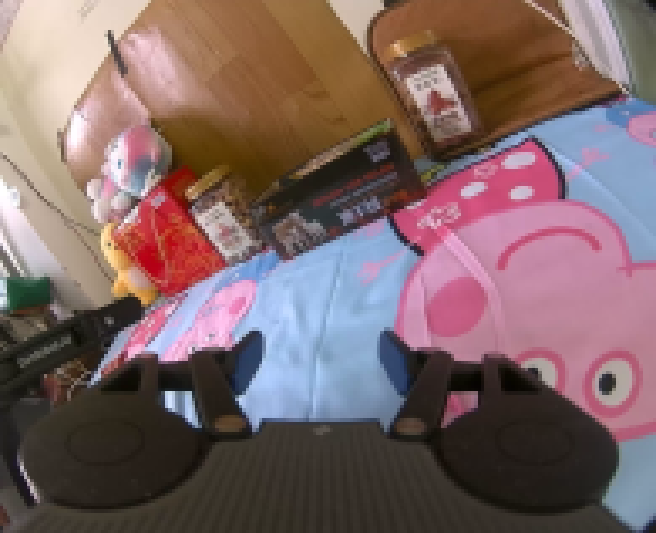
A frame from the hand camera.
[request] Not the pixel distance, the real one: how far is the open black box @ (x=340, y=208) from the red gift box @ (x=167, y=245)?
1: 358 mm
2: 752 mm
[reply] 1
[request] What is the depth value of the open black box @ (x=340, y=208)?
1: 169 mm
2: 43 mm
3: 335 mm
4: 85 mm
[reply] 3
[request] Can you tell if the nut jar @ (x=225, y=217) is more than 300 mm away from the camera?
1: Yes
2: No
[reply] 1
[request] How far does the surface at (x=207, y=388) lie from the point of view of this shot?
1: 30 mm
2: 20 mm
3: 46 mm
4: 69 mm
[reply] 4
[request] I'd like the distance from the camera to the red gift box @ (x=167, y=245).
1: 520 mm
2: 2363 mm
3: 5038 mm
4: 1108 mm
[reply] 1
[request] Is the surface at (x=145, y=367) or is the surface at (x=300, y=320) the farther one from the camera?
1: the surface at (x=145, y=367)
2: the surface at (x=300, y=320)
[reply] 2
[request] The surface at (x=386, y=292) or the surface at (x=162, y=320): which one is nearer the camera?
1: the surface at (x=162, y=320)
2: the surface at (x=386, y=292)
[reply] 2
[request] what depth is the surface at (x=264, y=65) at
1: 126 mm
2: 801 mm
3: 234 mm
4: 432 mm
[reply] 4
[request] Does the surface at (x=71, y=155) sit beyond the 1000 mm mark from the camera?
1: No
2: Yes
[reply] 1
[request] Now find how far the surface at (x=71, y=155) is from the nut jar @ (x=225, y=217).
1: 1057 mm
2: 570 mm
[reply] 2
